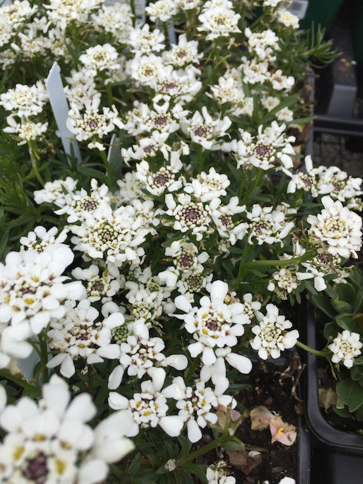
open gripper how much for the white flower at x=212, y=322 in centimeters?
3.6 centimeters
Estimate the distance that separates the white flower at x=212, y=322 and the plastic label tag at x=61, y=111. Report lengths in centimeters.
18.0 centimeters
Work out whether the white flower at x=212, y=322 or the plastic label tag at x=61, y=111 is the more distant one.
The plastic label tag
